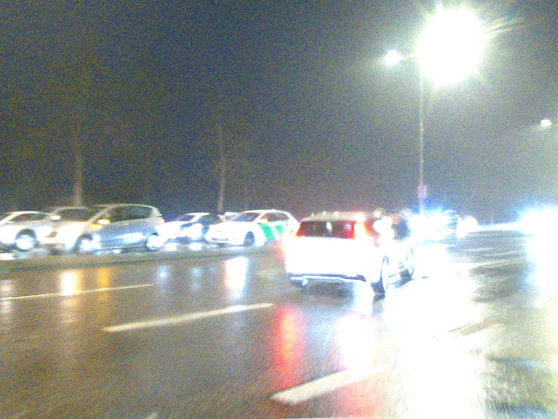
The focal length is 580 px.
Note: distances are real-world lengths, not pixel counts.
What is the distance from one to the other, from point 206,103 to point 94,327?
33760 millimetres

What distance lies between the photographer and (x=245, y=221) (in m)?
22.7

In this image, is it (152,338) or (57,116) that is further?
(57,116)

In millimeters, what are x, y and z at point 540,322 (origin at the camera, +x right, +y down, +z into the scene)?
(3632, 1503, 7917)

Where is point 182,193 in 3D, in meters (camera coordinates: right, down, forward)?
(-8.16, -1.30, 49.10)

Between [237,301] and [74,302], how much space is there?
2621 mm

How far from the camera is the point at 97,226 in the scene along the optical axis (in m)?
18.0

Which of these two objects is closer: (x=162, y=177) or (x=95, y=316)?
(x=95, y=316)

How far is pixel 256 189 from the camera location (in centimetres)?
5357

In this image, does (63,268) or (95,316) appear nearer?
(95,316)

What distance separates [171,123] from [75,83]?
1684 centimetres

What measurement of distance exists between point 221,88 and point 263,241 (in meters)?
19.6

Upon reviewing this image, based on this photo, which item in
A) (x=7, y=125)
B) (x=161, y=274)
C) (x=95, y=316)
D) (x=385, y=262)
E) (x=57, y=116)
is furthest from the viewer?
(x=7, y=125)

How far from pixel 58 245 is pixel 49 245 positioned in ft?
0.93

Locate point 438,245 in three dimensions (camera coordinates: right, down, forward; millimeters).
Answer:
(6989, 1506, 25019)

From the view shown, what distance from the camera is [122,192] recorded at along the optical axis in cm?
4754

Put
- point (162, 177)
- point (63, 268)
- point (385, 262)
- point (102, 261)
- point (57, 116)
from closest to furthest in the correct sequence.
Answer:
point (385, 262) < point (63, 268) < point (102, 261) < point (57, 116) < point (162, 177)

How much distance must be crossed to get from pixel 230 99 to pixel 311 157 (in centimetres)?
2007

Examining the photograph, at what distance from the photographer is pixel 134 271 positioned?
1375 cm

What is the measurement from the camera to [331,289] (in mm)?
10958

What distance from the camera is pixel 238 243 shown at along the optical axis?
22080 mm

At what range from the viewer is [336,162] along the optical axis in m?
58.9

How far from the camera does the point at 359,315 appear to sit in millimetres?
8932
